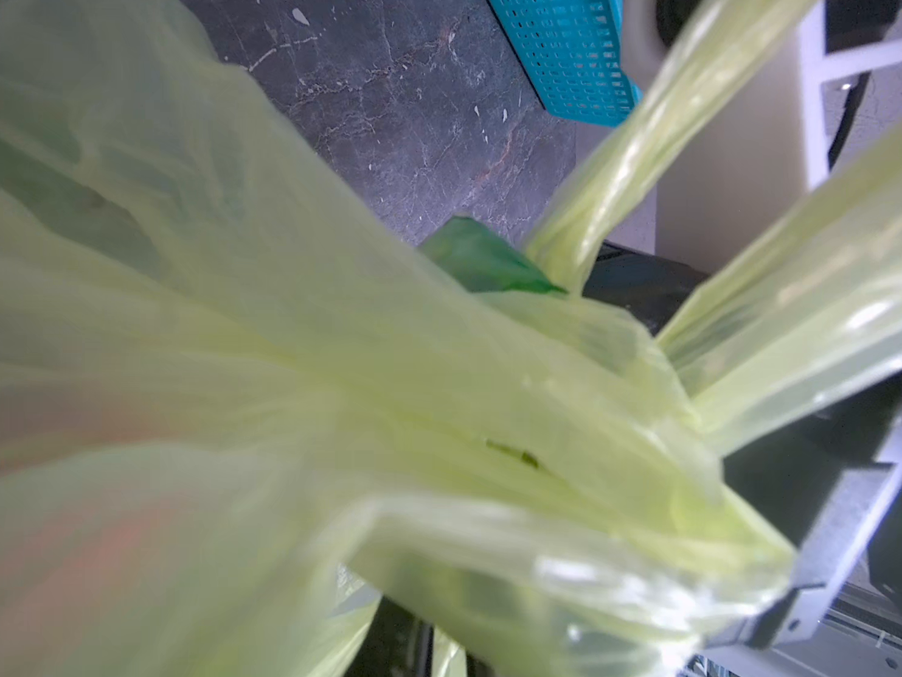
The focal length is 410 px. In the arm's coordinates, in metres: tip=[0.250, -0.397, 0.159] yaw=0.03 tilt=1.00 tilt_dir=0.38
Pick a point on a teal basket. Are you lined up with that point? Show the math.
Teal basket: at (555, 2)
Going straight down, the gripper lands at: (451, 545)
Error right in the picture ≈ 0.242 m
Error up in the picture ≈ 0.220 m
Picture right, in the arm's axes = (cos(yaw), sin(yaw)) = (cos(0.03), sin(0.03)) = (1.000, 0.030)
Picture up, in the arm's axes = (-sin(yaw), cos(yaw)) = (-0.030, 1.000)
Move = error right × picture right + error up × picture up = 0.242 × (1.000, 0.030) + 0.220 × (-0.030, 1.000) = (0.235, 0.227) m
New position = tip + move = (0.250, -0.397) + (0.235, 0.227) = (0.485, -0.170) m
Length of the move = √(0.235² + 0.227²) = 0.327 m
Lined up (within 0.02 m)? 0.327 ≥ 0.02, so no
